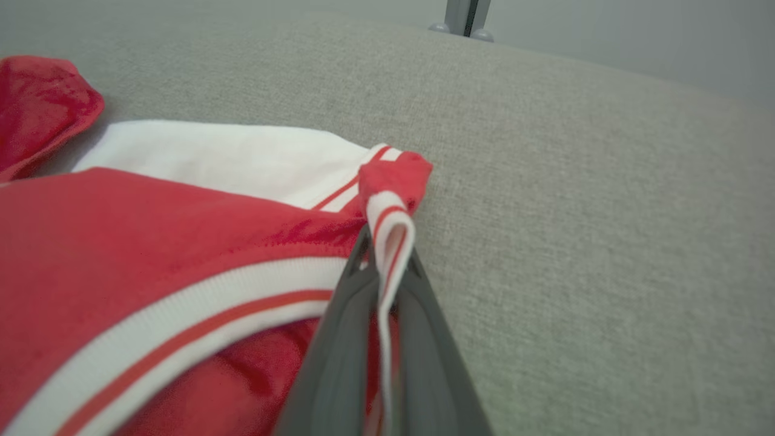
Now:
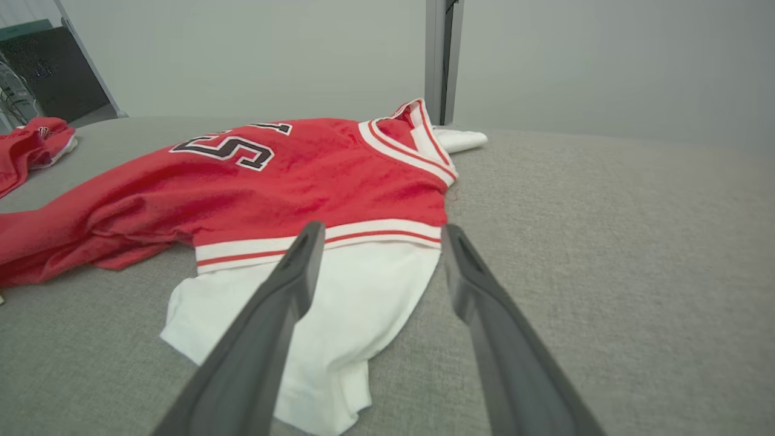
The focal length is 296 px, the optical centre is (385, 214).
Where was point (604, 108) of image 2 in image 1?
[695, 37]
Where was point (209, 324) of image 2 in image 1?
out of view
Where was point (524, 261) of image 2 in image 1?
[615, 412]
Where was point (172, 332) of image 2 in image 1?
out of view
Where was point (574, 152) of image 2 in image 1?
[690, 127]
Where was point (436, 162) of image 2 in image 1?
moved
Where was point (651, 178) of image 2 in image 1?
out of view
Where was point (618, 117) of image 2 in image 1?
[708, 52]
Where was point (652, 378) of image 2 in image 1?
out of view
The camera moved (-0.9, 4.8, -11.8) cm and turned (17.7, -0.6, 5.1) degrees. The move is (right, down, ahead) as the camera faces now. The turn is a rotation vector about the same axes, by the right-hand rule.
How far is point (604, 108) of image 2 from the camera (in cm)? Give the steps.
In image 1: (695, 37)
Lens distortion: too large to triangulate
Depth ≈ 54.0 cm
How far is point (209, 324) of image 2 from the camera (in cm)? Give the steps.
In image 1: out of view, so can't triangulate
Depth ≈ 14.8 cm
